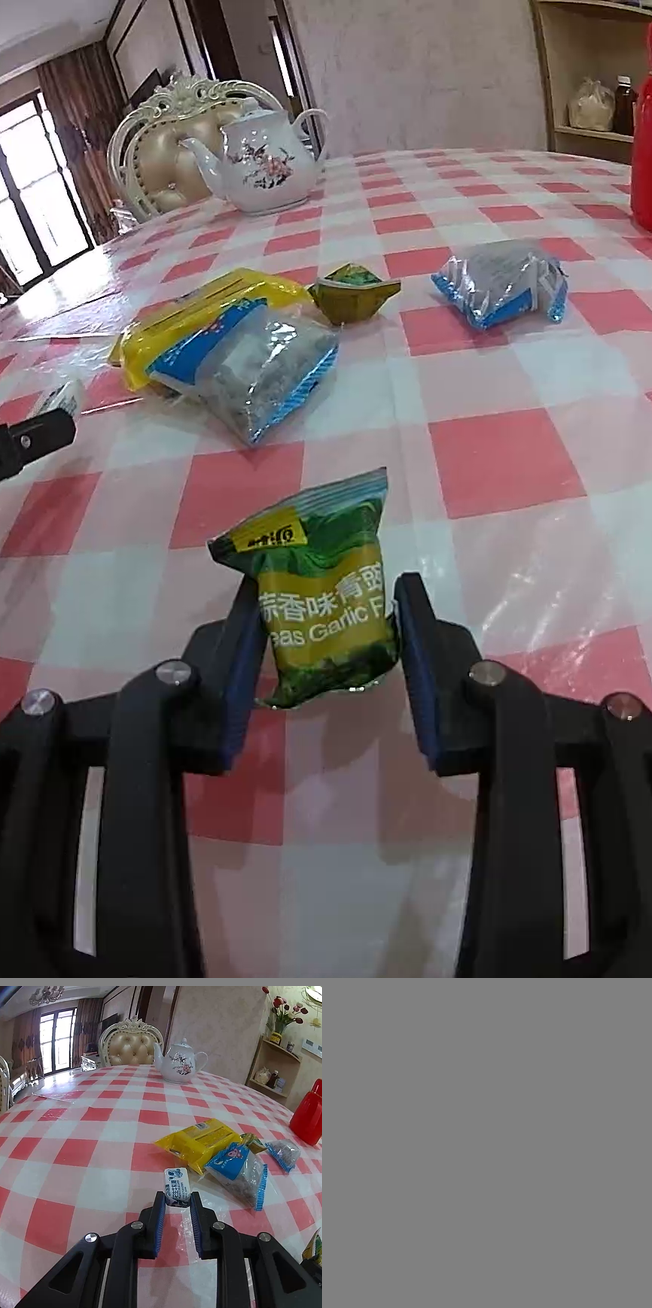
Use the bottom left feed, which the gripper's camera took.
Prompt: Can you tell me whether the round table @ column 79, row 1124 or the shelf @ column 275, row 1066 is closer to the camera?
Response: The round table.

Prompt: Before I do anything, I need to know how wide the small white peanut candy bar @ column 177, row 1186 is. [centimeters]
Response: 2.0 cm.

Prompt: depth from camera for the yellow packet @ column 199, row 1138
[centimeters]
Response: 18.6 cm.

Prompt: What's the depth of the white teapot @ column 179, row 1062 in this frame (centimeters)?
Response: 42.5 cm.

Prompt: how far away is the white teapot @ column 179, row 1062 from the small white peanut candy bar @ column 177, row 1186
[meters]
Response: 0.446 m.

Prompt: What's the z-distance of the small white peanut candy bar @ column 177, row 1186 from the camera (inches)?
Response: 4.7 in.

